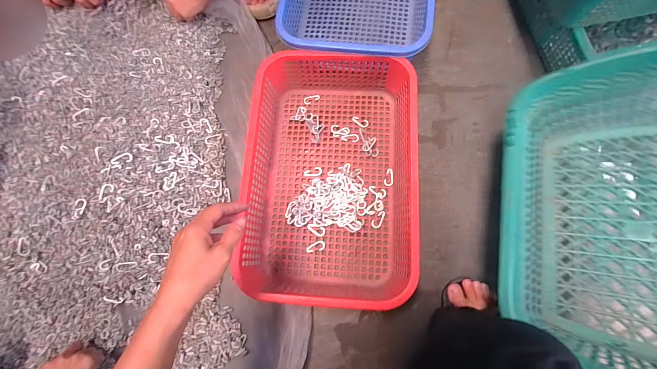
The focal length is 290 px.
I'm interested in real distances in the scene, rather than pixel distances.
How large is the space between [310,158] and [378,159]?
143 millimetres

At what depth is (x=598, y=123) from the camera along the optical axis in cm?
51.6

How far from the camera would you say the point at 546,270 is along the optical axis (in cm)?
48.9

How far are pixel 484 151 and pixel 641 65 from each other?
0.804ft

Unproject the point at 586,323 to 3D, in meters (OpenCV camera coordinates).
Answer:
(0.409, 0.220, 0.452)

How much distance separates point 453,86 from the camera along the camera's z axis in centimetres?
62.9

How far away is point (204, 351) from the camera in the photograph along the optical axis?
52.5 centimetres

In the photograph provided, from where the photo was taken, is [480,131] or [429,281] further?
[480,131]

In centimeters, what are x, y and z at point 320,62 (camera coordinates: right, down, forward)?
(-1.7, -24.9, 58.2)

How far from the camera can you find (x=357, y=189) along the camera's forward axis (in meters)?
0.579

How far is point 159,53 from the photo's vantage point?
2.196ft

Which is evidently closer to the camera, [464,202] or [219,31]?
[464,202]

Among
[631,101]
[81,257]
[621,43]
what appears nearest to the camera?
[631,101]

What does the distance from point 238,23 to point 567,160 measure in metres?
0.758

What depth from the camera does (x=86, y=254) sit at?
0.527 m

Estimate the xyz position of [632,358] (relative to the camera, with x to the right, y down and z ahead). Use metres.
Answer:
(0.429, 0.245, 0.403)

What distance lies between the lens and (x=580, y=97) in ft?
1.603

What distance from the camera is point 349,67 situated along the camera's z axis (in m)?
0.588

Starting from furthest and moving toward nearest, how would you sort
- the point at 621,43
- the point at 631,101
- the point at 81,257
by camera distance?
the point at 621,43 > the point at 81,257 > the point at 631,101

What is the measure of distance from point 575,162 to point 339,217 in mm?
462

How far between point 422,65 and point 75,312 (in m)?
0.867

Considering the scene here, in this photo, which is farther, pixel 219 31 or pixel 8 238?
pixel 219 31

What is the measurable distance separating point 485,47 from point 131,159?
781 mm
